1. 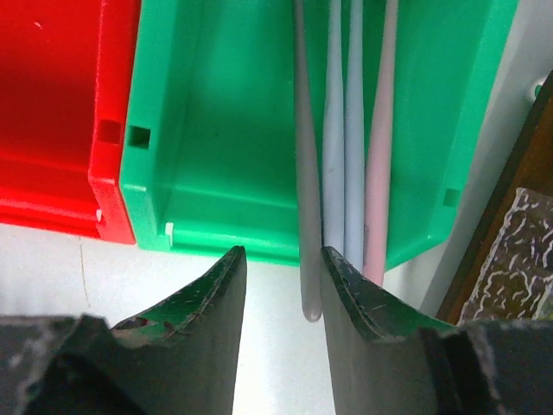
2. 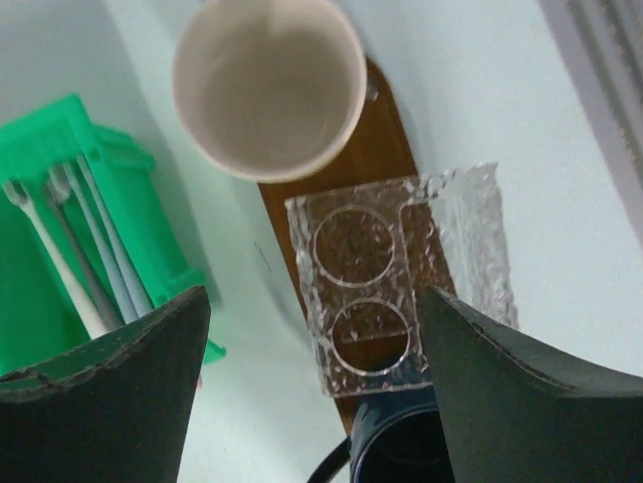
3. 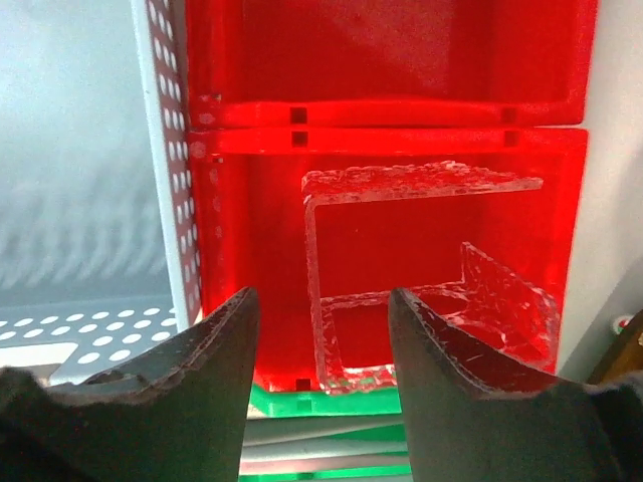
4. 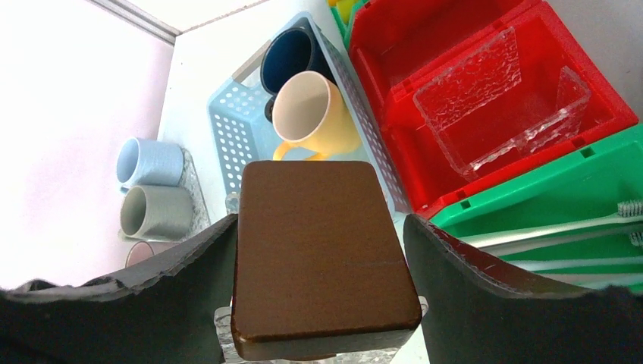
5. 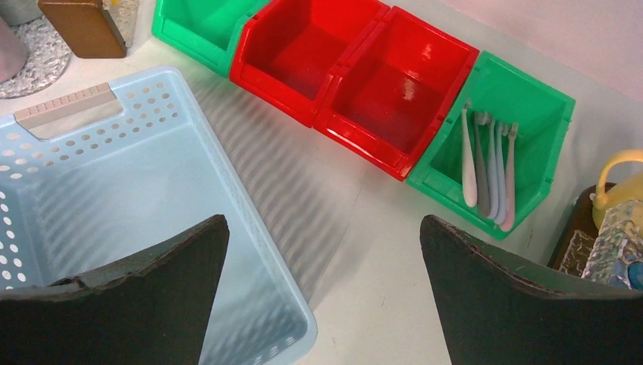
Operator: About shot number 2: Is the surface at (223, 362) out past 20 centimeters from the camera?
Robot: yes
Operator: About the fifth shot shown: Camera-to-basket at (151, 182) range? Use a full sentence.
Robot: The basket at (151, 182) has a depth from the camera of 35.4 centimeters.
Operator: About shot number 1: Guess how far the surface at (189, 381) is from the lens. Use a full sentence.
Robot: The camera's distance to the surface at (189, 381) comes out to 6.1 centimeters.
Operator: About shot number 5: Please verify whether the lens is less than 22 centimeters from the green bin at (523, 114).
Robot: no
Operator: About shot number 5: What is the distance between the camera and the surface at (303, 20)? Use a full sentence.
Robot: The surface at (303, 20) sits 45.6 centimeters from the camera.
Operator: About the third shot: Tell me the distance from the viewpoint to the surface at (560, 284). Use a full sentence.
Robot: The range from the camera to the surface at (560, 284) is 19.5 centimeters.
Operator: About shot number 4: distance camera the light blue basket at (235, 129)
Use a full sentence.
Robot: The estimated depth of the light blue basket at (235, 129) from the camera is 51.4 centimeters.
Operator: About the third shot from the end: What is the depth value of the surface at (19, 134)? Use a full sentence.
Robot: The surface at (19, 134) is at a depth of 24.3 centimeters.
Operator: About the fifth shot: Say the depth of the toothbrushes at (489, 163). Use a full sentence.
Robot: The toothbrushes at (489, 163) have a depth from the camera of 36.6 centimeters.
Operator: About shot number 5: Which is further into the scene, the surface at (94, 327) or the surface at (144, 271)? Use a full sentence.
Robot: Given the surface at (94, 327) and the surface at (144, 271), the farther one from the lens is the surface at (144, 271).
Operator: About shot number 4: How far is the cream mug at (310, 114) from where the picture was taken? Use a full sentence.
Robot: The cream mug at (310, 114) appears at a camera distance of 38.2 centimeters.
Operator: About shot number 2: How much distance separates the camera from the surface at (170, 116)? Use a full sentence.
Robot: The distance between the lens and the surface at (170, 116) is 30.5 centimeters.
